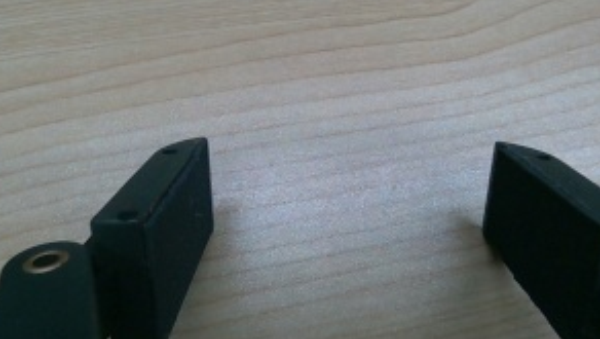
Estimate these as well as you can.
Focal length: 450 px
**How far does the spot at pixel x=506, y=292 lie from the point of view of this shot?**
0.108 meters

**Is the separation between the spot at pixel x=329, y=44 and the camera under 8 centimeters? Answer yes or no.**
no

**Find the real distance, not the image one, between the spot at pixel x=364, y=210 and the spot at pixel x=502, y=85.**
0.060 meters

